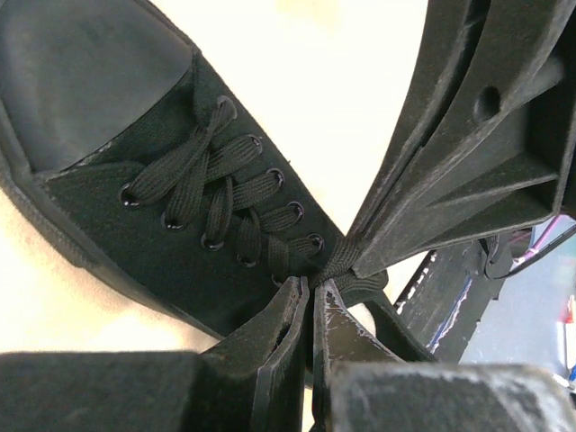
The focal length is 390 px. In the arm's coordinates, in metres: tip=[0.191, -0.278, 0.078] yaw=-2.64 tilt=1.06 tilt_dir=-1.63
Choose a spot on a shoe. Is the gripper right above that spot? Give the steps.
Shoe: at (137, 164)
Where the gripper would land: (273, 277)
Offset right in the image ≈ -0.056 m
Offset up in the image ≈ 0.043 m
Image right, in the arm's axes = (cos(yaw), sin(yaw)) = (cos(-2.64), sin(-2.64)) = (-0.877, -0.481)
Image up, in the arm's axes = (-sin(yaw), cos(yaw)) = (0.481, -0.877)
Move = offset right · image right + offset up · image up = -0.056 · (-0.877, -0.481) + 0.043 · (0.481, -0.877) = (0.070, -0.011) m
Target = tip + move = (0.191, -0.278) + (0.070, -0.011) = (0.261, -0.289) m
Length of the move = √(0.070² + (-0.011)²) = 0.071 m
Lined up (within 0.02 m)? 0.071 ≥ 0.02, so no
